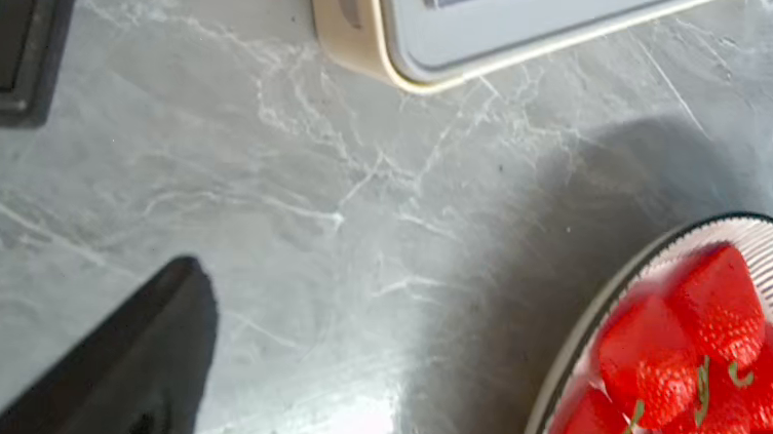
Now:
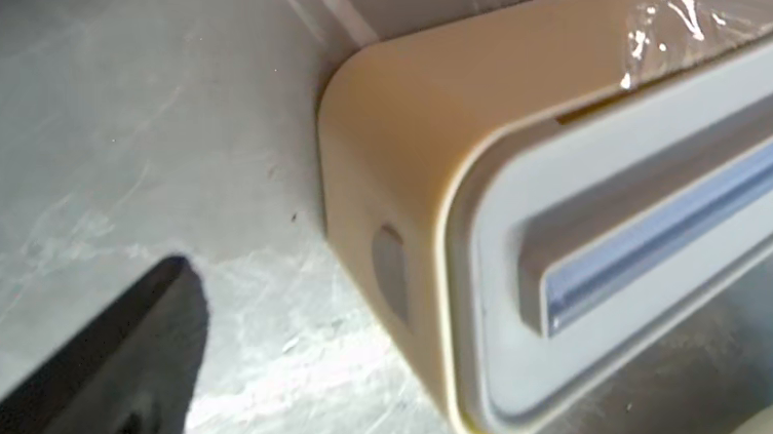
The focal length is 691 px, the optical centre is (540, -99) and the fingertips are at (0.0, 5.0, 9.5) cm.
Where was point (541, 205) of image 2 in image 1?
out of view
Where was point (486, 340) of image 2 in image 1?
[399, 5]
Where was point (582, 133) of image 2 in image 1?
out of view
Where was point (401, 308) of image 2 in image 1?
[353, 15]
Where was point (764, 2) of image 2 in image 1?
out of view
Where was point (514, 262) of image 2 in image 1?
out of view
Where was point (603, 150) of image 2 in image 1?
out of view
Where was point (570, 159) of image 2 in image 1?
out of view
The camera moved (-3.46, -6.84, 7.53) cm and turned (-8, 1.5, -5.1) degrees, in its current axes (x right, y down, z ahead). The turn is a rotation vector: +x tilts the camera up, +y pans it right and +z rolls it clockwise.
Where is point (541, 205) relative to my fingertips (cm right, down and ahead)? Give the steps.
Match in image 1: out of view, so can't triangulate
Depth ≈ 11.3 cm
Right of the camera ≈ 0.0 cm
Down from the camera ≈ 4.7 cm
Offset = (right, down, depth) - fingertips = (0.0, 4.7, 11.3) - (0.0, 5.0, 9.5) = (0.0, -0.3, 1.8) cm
Between the fingers? no
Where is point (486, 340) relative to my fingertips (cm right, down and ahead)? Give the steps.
Match in image 1: (399, 5)
Lens distortion: small
Corrected for the turn = (399, 5) rotated by (8, -1.5, 5.1) degrees = (377, -105)
Shift in y = -105 - 340 = -445 px
Pixels from centre = -105 - (-99) = -6 px
Depth = (focal length × move down - pixels from centre × move ahead) / shift = (691 × (-6.84) - (-6) × 7.53) / (-445) = (-4726.44 - (-45.18)) / (-445) = -4681.26 / (-445) = 10.5 cm
Right of the camera ≈ -0.8 cm
Down from the camera ≈ 6.3 cm
Offset = (right, down, depth) - fingertips = (-0.8, 6.3, 10.5) - (0.0, 5.0, 9.5) = (-0.8, 1.3, 1.0) cm
Between the fingers? maybe
